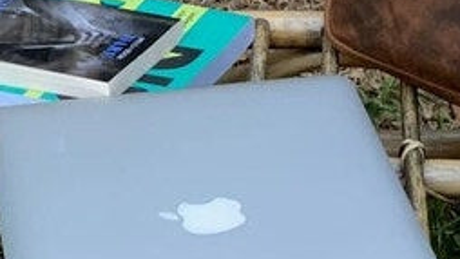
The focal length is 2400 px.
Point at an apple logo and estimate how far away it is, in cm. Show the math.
Pixel: (207, 216)
Opposite edges: (160, 216), (243, 214)
Apparent span = sqrt((243 - 160)**2 + (216 - 214)**2) = 83 px
Physical span ~ 4.9 cm
Depth = focal length * physical span / apparent span = 2400 * 4.9 / 83 = 141.7 cm
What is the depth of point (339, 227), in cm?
141.4
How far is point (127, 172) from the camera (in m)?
1.448
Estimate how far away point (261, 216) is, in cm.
141.7
